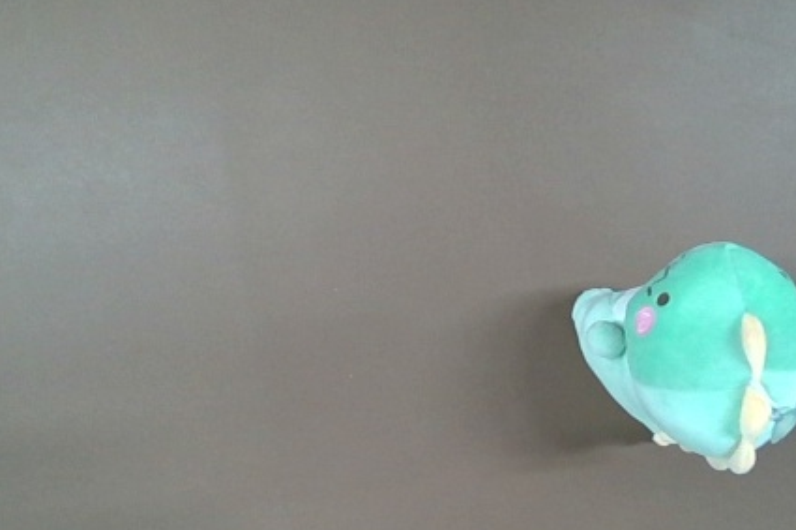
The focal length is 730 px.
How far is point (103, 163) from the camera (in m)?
0.559
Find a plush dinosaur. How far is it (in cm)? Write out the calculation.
Location: (705, 351)
Endpoints: (649, 283), (790, 429)
Span in the image = √((790 - 649)² + (429 - 283)²) = 203 px
Real span ≈ 11.0 cm
Depth = focal length × real span / span in the image = 730 × 11.0 / 203 = 39.6 cm
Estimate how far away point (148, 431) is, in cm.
59.4
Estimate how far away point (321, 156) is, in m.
0.553
